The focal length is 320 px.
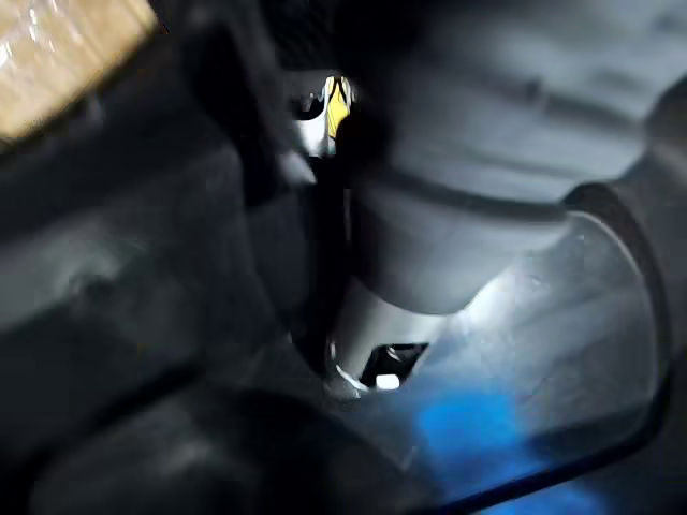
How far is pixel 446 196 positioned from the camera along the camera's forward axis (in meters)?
0.062

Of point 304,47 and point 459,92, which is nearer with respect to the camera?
point 459,92

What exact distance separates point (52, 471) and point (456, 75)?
22.4 centimetres

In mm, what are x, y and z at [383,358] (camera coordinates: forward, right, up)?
(96, 9, -27)

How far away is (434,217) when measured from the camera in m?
0.064

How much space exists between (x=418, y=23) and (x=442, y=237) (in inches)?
1.45

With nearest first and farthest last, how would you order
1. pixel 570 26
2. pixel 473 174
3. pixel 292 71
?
pixel 570 26 < pixel 473 174 < pixel 292 71

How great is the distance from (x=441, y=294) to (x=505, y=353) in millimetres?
91

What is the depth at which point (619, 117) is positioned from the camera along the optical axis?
0.201 ft

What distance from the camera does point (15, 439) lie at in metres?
0.138

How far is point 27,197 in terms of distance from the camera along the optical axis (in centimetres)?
14.7

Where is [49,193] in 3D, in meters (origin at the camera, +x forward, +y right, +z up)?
(0.155, -0.145, 0.035)

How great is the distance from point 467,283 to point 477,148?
31mm

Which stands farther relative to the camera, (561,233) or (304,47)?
(304,47)

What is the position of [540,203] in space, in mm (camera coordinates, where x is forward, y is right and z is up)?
(64, 37, 13)

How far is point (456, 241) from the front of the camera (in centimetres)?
6.7

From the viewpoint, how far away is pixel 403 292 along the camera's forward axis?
79mm

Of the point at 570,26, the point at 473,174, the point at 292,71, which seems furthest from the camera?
the point at 292,71

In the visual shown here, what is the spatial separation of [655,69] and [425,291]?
0.189 ft

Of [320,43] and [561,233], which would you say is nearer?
[561,233]

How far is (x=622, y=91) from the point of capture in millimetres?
60

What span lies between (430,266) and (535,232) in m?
0.021

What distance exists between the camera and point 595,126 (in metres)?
0.062
